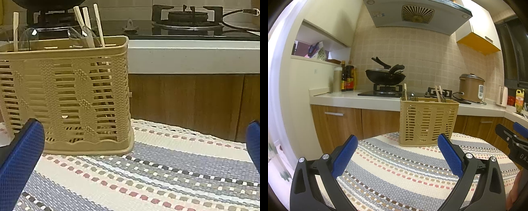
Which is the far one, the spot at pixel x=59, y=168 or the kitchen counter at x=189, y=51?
kitchen counter at x=189, y=51
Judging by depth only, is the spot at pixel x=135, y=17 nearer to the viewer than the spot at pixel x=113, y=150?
No.
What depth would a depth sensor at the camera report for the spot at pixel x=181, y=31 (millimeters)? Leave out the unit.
610
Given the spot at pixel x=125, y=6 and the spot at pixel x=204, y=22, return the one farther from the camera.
spot at pixel x=125, y=6
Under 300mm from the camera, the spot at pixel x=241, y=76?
No.
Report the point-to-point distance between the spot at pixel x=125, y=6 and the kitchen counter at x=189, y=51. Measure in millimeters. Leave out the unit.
637
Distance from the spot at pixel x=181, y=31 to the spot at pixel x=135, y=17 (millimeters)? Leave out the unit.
439
